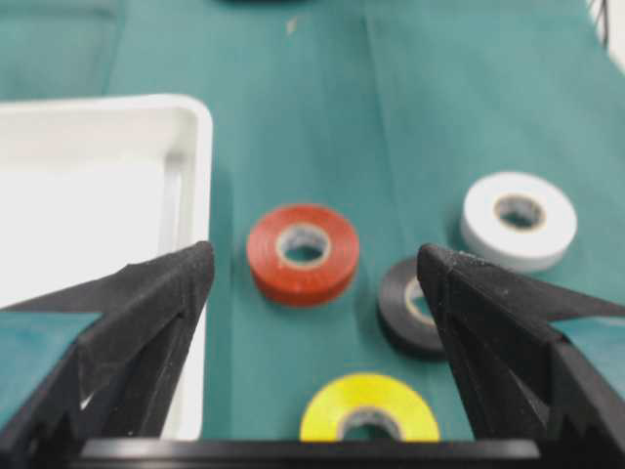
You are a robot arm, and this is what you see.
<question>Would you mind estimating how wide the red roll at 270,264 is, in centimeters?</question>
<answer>7.3 cm</answer>
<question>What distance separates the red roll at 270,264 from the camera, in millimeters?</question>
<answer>403 mm</answer>
